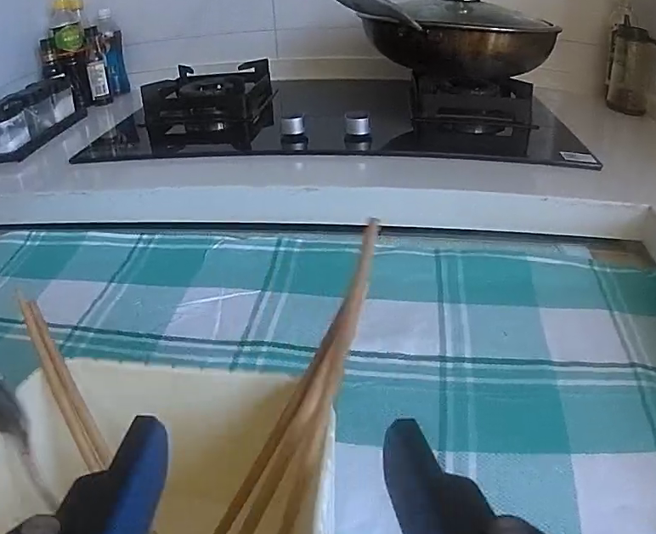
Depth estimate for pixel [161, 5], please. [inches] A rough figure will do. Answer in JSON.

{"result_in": 40}

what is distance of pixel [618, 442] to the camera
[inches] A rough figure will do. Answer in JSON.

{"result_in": 13}

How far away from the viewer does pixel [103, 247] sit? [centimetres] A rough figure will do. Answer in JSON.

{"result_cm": 60}

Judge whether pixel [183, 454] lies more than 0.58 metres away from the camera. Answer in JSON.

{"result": false}

